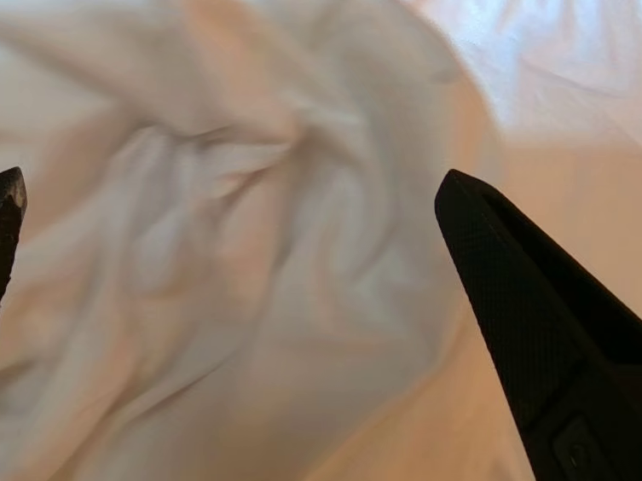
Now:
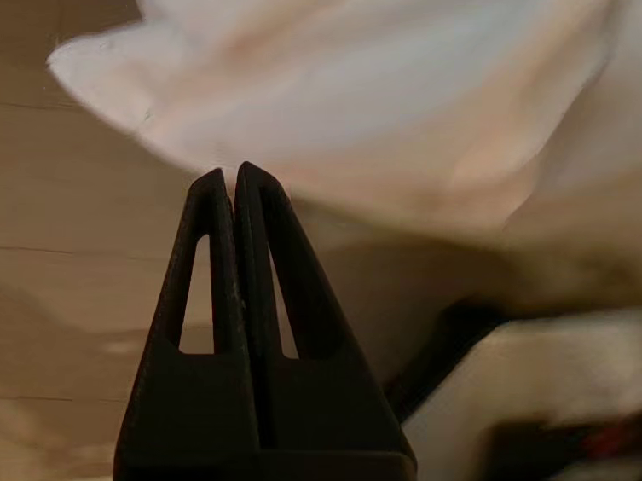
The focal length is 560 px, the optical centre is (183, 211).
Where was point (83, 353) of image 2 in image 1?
out of view
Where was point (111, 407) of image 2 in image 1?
out of view
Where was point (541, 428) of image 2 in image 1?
out of view
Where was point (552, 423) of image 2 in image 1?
out of view
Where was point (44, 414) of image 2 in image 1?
out of view
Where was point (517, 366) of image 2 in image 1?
out of view
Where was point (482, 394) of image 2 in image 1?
out of view
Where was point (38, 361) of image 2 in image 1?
out of view
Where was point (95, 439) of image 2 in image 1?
out of view
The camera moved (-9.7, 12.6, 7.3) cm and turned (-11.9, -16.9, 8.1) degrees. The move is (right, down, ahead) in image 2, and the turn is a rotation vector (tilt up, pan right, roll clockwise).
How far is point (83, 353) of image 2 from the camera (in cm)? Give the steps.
Match in image 1: out of view, so can't triangulate
Depth ≈ 76.4 cm
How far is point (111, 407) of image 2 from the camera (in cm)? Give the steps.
Match in image 1: out of view, so can't triangulate
Depth ≈ 77.0 cm
